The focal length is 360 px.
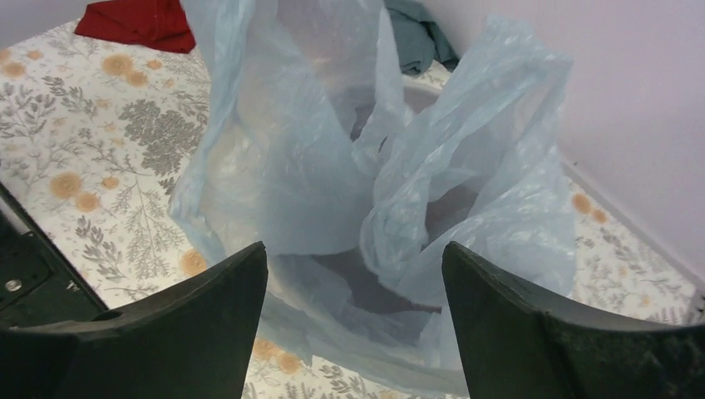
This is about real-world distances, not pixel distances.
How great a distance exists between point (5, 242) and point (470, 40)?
78.7cm

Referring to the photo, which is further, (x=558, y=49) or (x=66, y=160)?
(x=558, y=49)

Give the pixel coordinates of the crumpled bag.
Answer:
(316, 166)

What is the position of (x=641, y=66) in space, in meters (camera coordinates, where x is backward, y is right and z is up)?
(-0.518, 0.416, 0.200)

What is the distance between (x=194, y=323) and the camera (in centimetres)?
8.3

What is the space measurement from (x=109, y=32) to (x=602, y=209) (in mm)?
937

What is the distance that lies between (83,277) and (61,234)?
68 millimetres

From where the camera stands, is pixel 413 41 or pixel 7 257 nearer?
pixel 7 257

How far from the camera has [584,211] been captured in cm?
66.6

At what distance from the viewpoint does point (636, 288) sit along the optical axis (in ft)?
2.06

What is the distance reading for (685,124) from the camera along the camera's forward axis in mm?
528

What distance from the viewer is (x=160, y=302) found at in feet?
0.28

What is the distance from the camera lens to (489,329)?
96 millimetres

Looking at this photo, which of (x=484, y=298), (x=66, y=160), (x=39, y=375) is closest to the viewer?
(x=39, y=375)

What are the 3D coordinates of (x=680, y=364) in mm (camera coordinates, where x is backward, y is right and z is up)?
(-43, 39, -19)

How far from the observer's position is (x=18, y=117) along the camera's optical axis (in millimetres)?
523

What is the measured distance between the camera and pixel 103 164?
0.52 meters

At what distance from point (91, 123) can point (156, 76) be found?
126 millimetres
